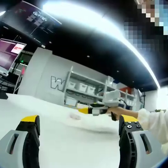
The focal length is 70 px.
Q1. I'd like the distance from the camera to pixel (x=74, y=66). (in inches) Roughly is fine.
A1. Looks like 135 inches.

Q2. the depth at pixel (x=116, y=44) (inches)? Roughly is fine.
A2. I'd estimate 86 inches.

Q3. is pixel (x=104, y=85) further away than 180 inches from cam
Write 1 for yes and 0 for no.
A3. 0

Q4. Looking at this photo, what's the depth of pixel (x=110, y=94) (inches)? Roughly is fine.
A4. I'd say 12 inches.

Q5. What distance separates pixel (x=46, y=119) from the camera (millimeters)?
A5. About 267 millimeters.

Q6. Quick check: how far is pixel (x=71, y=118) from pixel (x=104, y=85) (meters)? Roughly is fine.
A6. approx 2.88 meters

